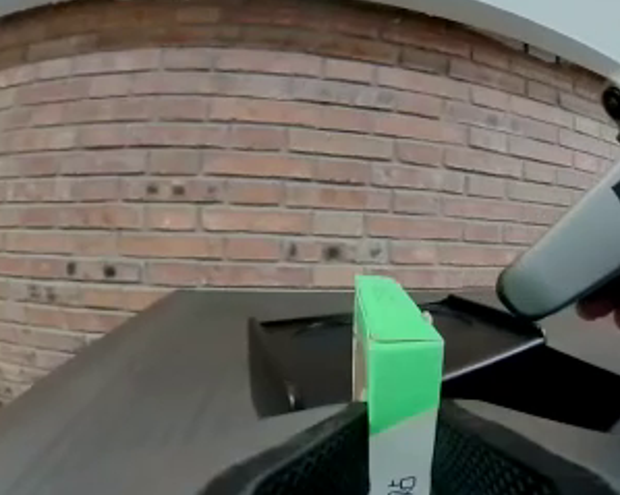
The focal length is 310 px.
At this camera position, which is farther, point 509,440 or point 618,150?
point 618,150

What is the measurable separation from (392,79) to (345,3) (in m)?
0.23

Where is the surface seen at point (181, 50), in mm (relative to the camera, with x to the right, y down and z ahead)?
(-310, -435, 656)

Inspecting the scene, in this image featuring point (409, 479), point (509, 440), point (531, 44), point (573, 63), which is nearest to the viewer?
point (509, 440)

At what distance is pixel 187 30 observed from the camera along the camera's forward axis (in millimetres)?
650

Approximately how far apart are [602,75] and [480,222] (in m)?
0.64

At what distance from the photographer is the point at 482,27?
595 mm

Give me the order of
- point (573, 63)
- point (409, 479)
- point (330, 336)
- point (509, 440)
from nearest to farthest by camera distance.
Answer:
point (509, 440), point (409, 479), point (330, 336), point (573, 63)

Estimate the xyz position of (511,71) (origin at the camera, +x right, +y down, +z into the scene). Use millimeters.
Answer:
(510, -488, 655)

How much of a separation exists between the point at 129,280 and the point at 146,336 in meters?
0.33

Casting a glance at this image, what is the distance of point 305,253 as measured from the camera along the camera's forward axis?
698 millimetres

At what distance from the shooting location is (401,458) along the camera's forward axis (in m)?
0.09

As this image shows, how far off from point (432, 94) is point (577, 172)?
1.668ft

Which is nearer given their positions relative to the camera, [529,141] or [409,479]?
[409,479]

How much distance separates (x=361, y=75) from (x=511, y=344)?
0.65 metres

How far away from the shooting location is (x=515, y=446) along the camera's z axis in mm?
59

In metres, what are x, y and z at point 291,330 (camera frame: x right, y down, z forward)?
(-0.018, 0.073, 0.277)

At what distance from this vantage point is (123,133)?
0.67 m

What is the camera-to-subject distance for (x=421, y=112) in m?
0.67

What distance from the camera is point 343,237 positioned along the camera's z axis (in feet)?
2.28

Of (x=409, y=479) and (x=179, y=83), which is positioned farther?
(x=179, y=83)

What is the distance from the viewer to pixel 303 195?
68.7cm

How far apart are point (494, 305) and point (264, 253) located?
0.51m
